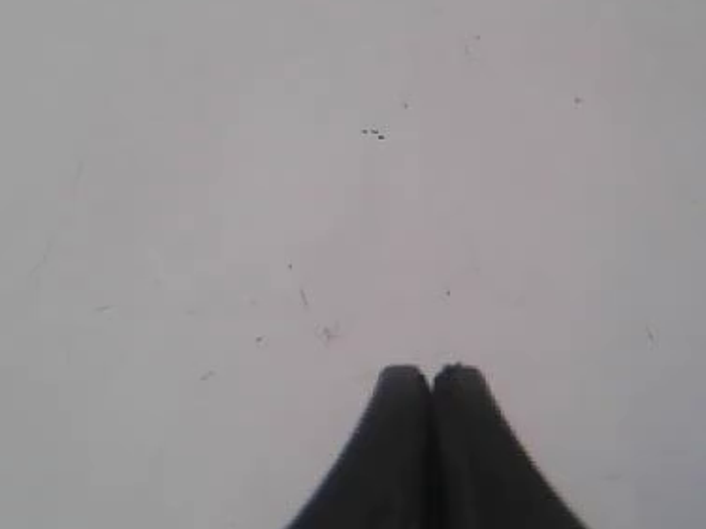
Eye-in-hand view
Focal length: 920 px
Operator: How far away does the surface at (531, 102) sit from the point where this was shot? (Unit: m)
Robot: 0.29 m or so.
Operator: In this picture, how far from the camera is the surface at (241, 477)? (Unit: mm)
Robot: It's 223 mm away.
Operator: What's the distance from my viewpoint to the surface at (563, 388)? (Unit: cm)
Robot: That's 22 cm.
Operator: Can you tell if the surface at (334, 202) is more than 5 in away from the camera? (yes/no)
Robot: Yes
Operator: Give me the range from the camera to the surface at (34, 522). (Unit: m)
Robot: 0.23 m or so.
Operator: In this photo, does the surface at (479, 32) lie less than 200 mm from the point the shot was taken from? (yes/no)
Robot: No
